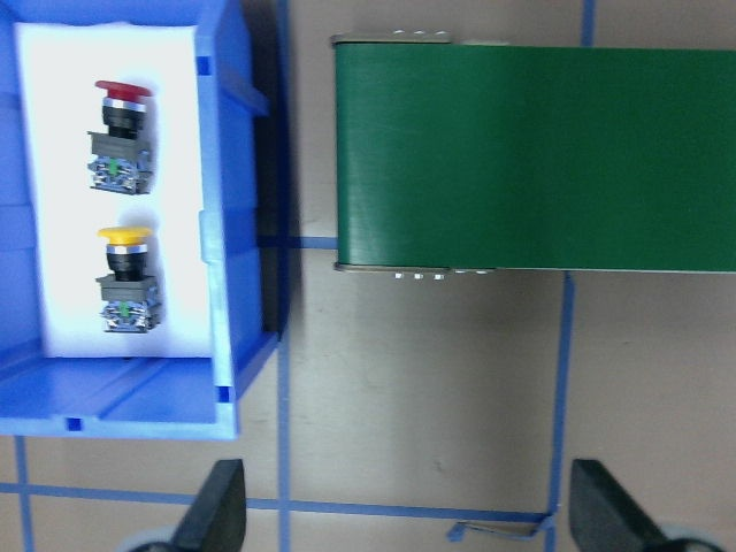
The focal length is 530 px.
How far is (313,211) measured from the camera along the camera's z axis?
0.438m

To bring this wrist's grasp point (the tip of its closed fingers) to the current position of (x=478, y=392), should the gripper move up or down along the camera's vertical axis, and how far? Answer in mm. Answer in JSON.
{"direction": "down", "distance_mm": 41}

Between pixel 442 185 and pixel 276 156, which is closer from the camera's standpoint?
pixel 442 185

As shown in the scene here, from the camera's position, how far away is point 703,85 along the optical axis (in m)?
0.357

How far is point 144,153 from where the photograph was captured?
389mm

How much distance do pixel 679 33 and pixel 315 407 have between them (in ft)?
1.381

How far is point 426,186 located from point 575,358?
20.6cm

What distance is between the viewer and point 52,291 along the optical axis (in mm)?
424

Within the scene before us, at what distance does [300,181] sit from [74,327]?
216 millimetres

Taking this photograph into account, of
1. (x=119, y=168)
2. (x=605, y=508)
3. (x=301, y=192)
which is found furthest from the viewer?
(x=301, y=192)

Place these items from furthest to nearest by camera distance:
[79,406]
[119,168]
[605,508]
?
[119,168] → [79,406] → [605,508]

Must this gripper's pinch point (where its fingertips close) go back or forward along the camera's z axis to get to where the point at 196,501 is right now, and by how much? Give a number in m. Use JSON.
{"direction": "back", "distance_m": 0.038}

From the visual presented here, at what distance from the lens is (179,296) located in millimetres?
421

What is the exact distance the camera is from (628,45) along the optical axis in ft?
1.360

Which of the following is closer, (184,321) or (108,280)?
(108,280)

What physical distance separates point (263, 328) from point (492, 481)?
24.2cm

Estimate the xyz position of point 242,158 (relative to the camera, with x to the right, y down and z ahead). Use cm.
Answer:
(-9.2, -8.6, 38.0)

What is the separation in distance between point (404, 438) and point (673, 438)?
0.764 ft

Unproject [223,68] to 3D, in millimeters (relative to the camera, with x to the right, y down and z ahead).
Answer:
(-84, -120, 305)

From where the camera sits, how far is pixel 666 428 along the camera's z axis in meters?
0.460

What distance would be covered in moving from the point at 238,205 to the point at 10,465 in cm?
33.6

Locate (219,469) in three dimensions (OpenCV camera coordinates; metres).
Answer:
(-0.039, 0.049, 0.137)

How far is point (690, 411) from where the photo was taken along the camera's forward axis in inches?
17.99

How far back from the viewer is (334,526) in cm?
48.0

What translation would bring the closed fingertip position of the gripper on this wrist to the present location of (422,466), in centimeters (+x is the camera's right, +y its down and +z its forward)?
(3.3, 10.8, 31.0)

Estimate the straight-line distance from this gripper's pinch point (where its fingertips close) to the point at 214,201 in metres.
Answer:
0.199
